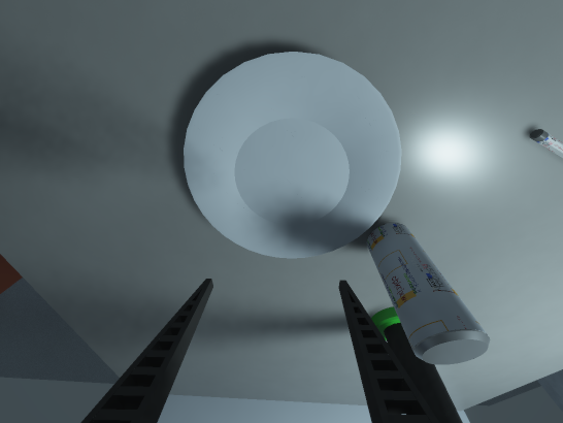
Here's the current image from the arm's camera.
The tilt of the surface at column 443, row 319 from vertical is 0 degrees.
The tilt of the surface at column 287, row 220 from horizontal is 1 degree.
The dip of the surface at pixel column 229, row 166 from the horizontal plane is 20 degrees.
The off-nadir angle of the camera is 34 degrees.
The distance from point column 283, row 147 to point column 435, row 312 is 0.188 meters.
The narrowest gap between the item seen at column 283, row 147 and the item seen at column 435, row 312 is 0.017 meters.
